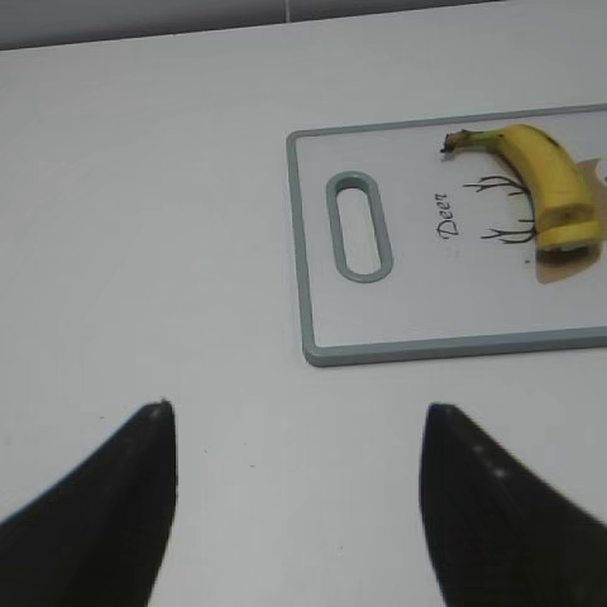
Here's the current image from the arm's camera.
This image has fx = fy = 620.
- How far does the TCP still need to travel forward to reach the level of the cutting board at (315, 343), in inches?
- 10.2 inches more.
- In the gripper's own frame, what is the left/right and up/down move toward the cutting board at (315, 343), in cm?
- It's 1.5 centimeters right and 10.2 centimeters down.
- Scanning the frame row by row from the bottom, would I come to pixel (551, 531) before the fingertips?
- Yes.
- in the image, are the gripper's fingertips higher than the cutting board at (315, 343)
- No.
